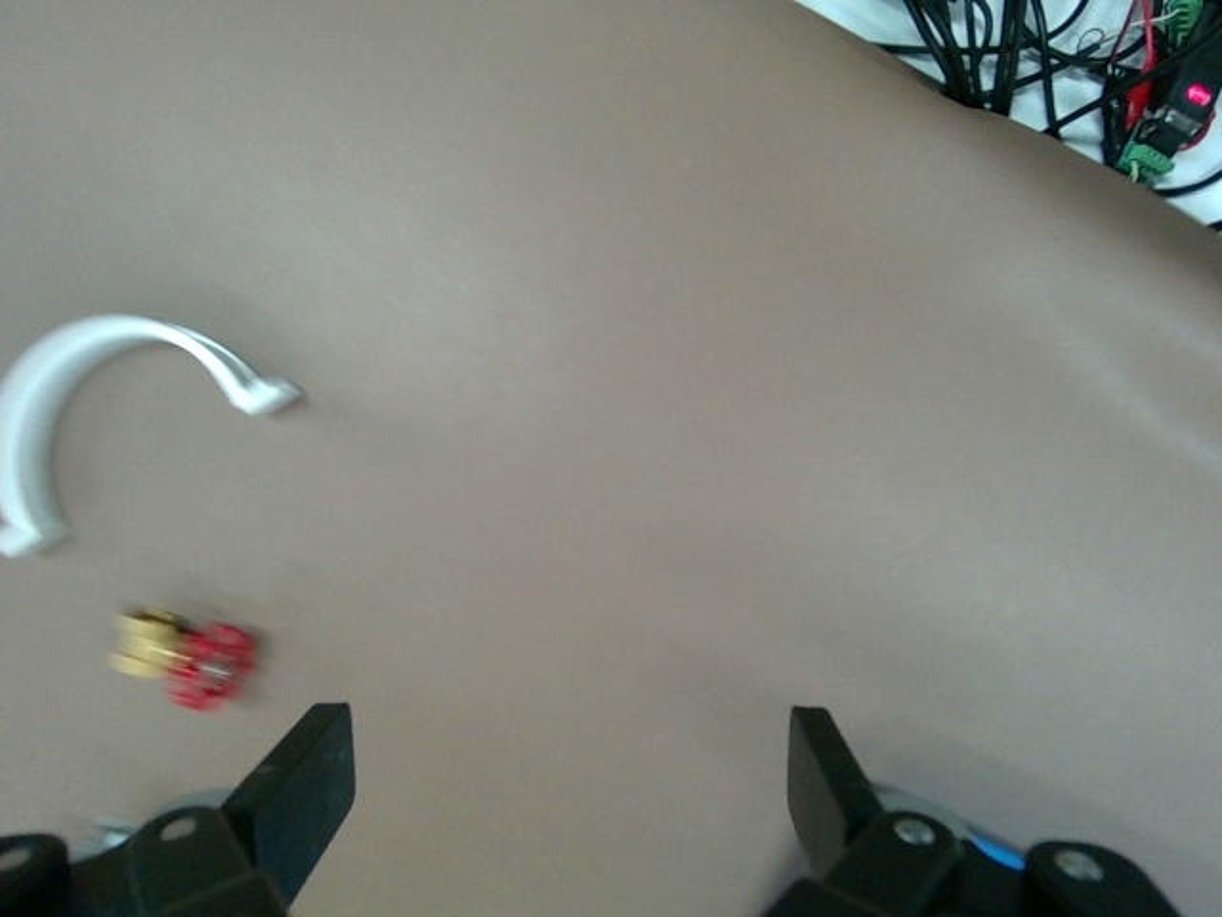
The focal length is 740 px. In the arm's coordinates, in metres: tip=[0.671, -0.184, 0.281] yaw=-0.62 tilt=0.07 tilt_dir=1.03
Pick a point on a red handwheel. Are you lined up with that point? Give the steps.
Red handwheel: at (218, 658)
Going straight down, the gripper lands at: (604, 561)
Offset right in the picture ≈ -0.225 m
Offset up in the picture ≈ -0.049 m
Picture right, in the arm's axes = (cos(yaw), sin(yaw)) = (cos(-0.62), sin(-0.62)) = (0.814, -0.581)
Picture up, in the arm's axes = (-sin(yaw), cos(yaw)) = (0.581, 0.814)
Move = offset right × picture right + offset up × picture up = -0.225 × (0.814, -0.581) + (-0.049) × (0.581, 0.814) = (-0.212, 0.091) m
New position = tip + move = (0.671, -0.184) + (-0.212, 0.091) = (0.459, -0.093) m
Length of the move = √((-0.212)² + 0.091²) = 0.231 m
Lined up (within 0.02 m)? 0.231 ≥ 0.02, so no
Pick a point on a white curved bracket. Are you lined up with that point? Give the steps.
White curved bracket: at (44, 377)
Going straight down, the gripper lands at: (604, 561)
Offset right in the picture ≈ -0.335 m
Offset up in the picture ≈ 0.117 m
Picture right, in the arm's axes = (cos(yaw), sin(yaw)) = (cos(-0.62), sin(-0.62)) = (0.814, -0.581)
Picture up, in the arm's axes = (-sin(yaw), cos(yaw)) = (0.581, 0.814)
Move = offset right × picture right + offset up × picture up = -0.335 × (0.814, -0.581) + 0.117 × (0.581, 0.814) = (-0.205, 0.290) m
New position = tip + move = (0.671, -0.184) + (-0.205, 0.290) = (0.466, 0.106) m
Length of the move = √((-0.205)² + 0.290²) = 0.355 m
Lined up (within 0.02 m)? 0.355 ≥ 0.02, so no
